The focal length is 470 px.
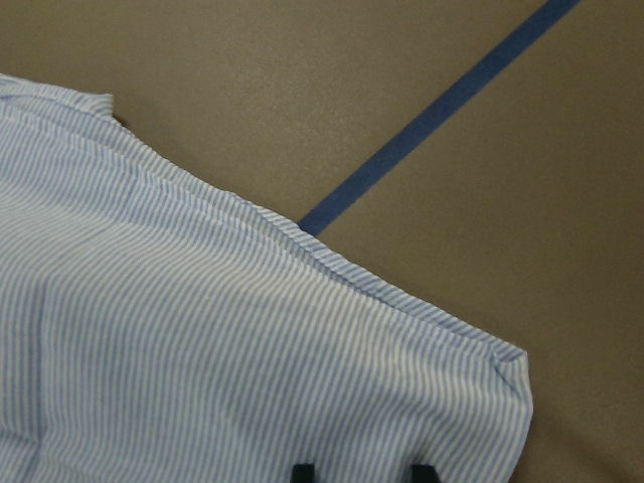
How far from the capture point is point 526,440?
156 millimetres

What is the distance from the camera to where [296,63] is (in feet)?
0.691

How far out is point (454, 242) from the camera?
0.178m

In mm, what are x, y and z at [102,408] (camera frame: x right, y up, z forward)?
(-76, -58, 160)

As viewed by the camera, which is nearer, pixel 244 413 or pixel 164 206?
pixel 244 413

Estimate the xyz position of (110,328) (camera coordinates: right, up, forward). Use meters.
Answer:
(-0.071, -0.030, 0.155)

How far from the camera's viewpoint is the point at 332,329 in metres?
0.156

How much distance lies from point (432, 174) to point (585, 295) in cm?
7.1

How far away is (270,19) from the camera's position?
22.0cm

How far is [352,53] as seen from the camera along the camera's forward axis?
0.208m

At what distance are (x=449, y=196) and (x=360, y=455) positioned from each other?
0.328 ft

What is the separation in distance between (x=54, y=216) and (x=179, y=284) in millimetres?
64

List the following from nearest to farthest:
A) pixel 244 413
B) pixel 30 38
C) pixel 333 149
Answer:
pixel 244 413, pixel 333 149, pixel 30 38

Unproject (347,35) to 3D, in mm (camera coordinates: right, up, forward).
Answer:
(11, 93, 211)

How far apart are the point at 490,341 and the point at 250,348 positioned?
3.26 inches

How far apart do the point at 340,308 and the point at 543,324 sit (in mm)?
73

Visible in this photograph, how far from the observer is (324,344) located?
0.153 meters

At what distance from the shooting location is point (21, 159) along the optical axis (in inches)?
7.67

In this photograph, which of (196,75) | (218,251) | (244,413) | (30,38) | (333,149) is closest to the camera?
(244,413)

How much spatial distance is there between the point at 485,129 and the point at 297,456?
0.467 feet

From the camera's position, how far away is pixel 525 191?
179 mm

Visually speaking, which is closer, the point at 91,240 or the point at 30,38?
the point at 91,240
